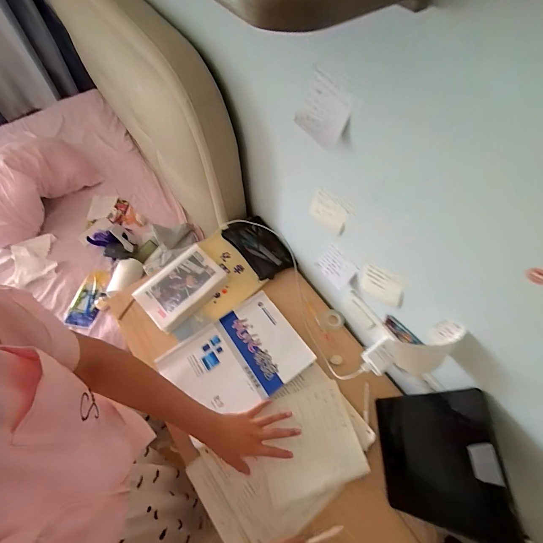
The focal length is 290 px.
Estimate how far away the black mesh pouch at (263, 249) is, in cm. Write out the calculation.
Edges: (236, 219), (281, 272)
True span ≈ 18.7 cm
Span in the image = √((281 − 236)² + (272 − 219)²) = 70 px
Depth = focal length × true span / span in the image = 290 × 18.7 / 70 = 77.5 cm
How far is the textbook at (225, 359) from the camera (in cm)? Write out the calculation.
Edges: (189, 396), (289, 322)
True span ≈ 27.5 cm
Span in the image = √((289 − 189)² + (396 − 322)²) = 124 px
Depth = focal length × true span / span in the image = 290 × 27.5 / 124 = 64.3 cm
